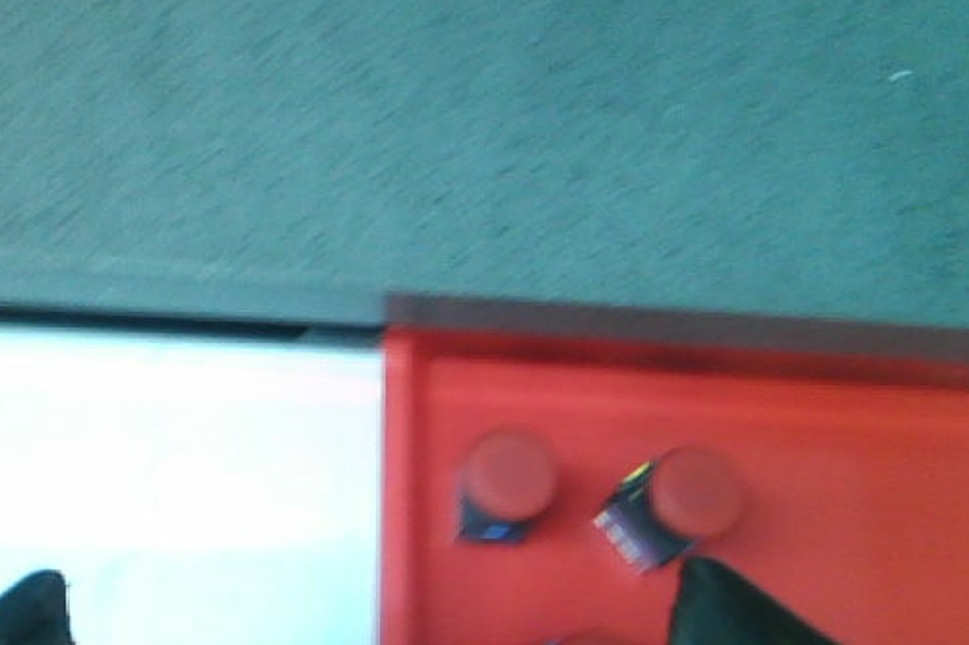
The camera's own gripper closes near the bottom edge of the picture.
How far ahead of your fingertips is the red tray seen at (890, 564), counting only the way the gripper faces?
The along-axis distance from the fingertips to the red tray seen at (890, 564) works out to 29.2 cm.

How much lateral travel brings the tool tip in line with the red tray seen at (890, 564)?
Lining my fingers up with the red tray seen at (890, 564) takes a sideways move of 23.7 cm to the right.

